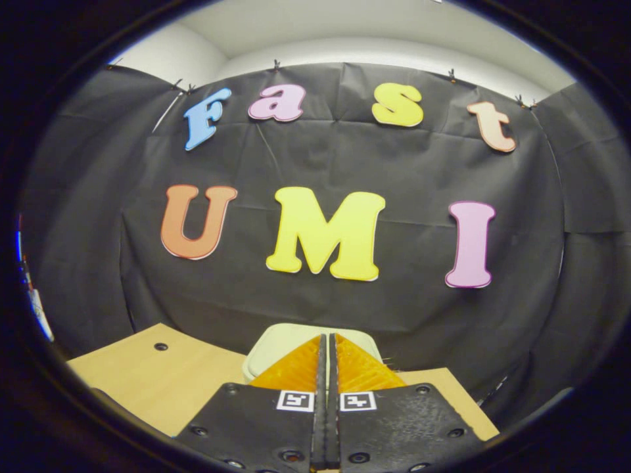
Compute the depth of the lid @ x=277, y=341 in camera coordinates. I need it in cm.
It's 32.0 cm away.
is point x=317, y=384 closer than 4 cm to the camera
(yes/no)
no
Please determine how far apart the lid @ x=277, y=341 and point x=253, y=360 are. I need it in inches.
~3.1 in
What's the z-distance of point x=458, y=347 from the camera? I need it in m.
Close to 0.490 m.
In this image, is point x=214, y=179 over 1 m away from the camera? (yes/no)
no
